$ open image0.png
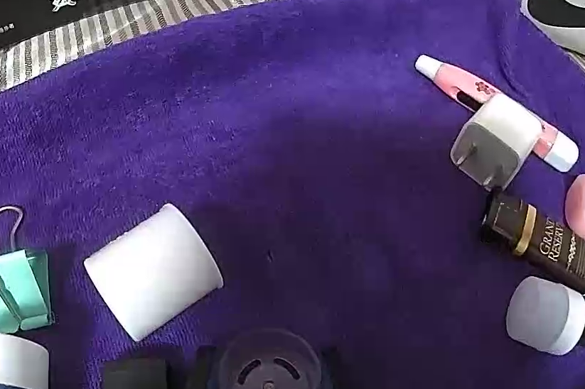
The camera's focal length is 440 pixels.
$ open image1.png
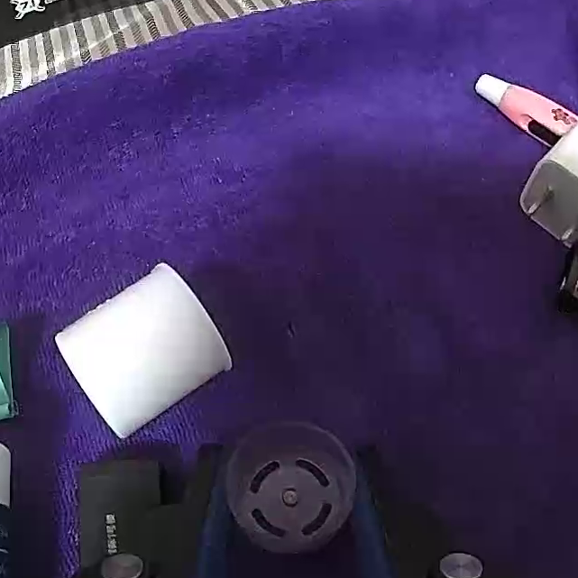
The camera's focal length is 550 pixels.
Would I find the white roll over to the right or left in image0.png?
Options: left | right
left
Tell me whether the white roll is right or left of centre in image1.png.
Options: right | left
left
